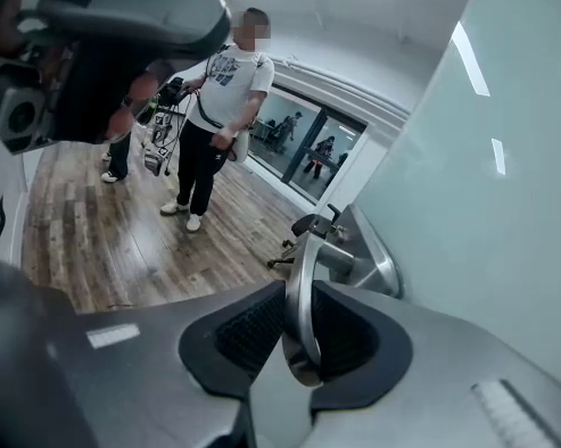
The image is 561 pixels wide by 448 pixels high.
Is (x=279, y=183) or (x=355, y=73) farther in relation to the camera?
(x=279, y=183)

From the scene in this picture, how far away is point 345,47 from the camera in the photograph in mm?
1586

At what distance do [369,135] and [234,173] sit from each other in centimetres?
203.7

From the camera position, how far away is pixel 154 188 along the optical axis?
1.403m

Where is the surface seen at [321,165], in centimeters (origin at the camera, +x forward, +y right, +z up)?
(267.6, 67.2, 97.3)

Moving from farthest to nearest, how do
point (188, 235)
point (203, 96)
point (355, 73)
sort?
1. point (355, 73)
2. point (188, 235)
3. point (203, 96)

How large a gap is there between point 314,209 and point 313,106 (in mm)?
1774

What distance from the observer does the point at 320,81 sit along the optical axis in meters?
1.946

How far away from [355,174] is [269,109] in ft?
7.221

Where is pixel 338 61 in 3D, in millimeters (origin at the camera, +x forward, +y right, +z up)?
(1707, 761, 2290)

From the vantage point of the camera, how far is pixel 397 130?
5.546 ft

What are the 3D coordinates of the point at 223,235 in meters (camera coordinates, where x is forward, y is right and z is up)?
(1.452, -0.483, -0.105)

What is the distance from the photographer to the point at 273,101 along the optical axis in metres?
2.874

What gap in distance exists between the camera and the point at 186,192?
1.308 meters

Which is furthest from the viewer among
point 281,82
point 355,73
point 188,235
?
point 281,82

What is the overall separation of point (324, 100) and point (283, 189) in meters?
1.548

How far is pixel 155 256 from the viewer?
3.245 feet

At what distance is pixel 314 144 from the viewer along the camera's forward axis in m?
2.647

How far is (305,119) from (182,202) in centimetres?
241.2

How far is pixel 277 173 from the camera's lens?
10.045 ft

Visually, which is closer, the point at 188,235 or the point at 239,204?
the point at 188,235

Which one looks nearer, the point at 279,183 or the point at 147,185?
the point at 147,185

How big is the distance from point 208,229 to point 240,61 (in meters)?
1.233
